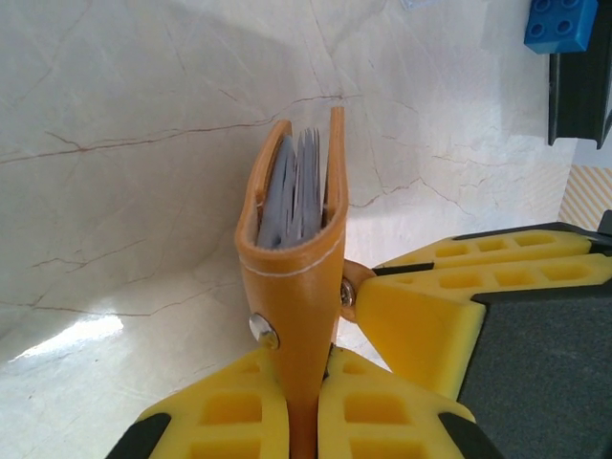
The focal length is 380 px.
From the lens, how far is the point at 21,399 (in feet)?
0.305

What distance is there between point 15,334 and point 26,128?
0.048 meters

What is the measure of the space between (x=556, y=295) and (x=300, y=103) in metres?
0.098

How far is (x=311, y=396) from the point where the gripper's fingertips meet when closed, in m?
0.025

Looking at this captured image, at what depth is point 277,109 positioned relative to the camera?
0.128 meters

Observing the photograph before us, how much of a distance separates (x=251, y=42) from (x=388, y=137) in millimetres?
86

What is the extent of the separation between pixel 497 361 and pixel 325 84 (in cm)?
10.8

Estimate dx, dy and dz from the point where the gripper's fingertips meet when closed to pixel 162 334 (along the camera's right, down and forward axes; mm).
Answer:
(-44, -3, 24)

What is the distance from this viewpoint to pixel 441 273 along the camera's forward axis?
10.2 centimetres

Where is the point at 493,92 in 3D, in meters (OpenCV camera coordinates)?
(0.131, -0.094, 0.253)

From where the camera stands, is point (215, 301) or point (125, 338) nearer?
point (125, 338)

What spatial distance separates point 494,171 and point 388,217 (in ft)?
0.486

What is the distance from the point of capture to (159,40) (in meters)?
0.096

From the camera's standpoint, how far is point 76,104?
0.086m

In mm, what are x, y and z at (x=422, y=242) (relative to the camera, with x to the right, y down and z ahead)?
(75, 7, 230)

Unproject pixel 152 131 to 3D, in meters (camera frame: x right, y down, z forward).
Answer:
(-0.040, -0.027, 0.100)

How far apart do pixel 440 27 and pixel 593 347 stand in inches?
6.61

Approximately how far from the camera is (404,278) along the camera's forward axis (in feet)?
0.344

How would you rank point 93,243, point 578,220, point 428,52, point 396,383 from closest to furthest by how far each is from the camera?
1. point 396,383
2. point 93,243
3. point 428,52
4. point 578,220

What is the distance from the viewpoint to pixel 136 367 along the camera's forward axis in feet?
0.371

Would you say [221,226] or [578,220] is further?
[578,220]

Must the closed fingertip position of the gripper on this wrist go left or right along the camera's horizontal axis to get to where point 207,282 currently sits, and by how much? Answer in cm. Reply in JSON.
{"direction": "left", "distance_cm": 3.1}

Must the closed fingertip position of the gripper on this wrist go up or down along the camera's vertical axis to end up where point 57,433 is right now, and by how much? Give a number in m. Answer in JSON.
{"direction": "down", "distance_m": 0.020}

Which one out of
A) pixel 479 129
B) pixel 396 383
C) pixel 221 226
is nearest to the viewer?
pixel 396 383

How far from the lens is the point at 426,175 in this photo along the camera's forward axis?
0.213m

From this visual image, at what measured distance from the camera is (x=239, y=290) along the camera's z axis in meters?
0.135

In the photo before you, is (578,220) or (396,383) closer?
(396,383)
